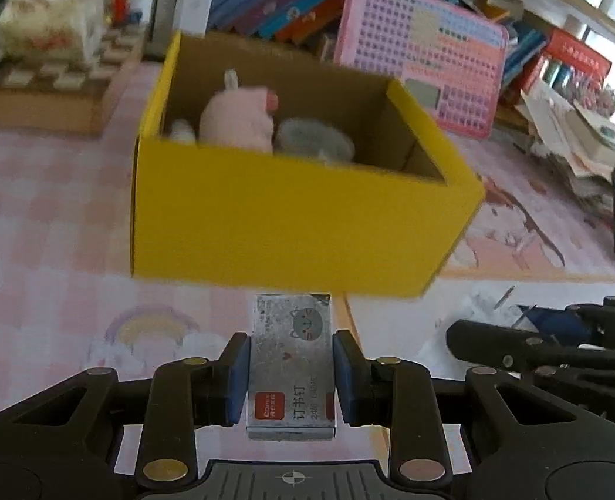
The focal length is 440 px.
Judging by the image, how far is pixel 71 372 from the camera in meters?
0.232

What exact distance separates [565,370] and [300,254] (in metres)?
0.205

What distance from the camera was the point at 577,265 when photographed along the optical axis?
1.676ft

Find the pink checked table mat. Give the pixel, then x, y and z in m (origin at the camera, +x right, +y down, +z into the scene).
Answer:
(0,241), at (-0.236, -0.004, 0.278)

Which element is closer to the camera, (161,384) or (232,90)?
(161,384)

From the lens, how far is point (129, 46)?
19.22 inches

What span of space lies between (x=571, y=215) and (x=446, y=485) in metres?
0.704

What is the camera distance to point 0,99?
34.9cm

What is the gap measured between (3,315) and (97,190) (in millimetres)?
150

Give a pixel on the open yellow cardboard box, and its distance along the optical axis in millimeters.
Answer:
[294,230], 290 millimeters

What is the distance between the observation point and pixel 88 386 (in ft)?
0.274

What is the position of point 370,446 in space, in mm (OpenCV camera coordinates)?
(40, 125, 256)

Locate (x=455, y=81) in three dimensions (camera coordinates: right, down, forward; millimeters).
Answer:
(251, -281, 669)

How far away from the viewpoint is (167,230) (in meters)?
0.273

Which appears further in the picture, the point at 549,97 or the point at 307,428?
the point at 549,97

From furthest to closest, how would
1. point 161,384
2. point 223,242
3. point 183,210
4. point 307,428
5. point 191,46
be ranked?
point 191,46 → point 223,242 → point 183,210 → point 307,428 → point 161,384

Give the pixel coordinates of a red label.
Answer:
(270,406)

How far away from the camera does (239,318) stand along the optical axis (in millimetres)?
303

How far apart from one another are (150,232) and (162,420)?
216 mm

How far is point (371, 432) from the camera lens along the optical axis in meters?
0.263
